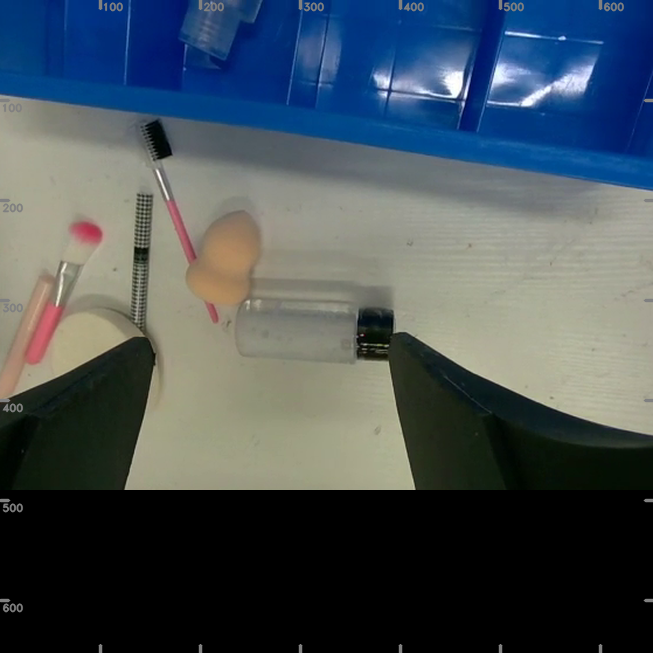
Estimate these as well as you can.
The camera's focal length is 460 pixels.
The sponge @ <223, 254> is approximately 3.2 centimetres in width.
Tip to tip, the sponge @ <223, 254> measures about 5.8 centimetres.
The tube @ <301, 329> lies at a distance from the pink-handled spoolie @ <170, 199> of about 11.8 centimetres.
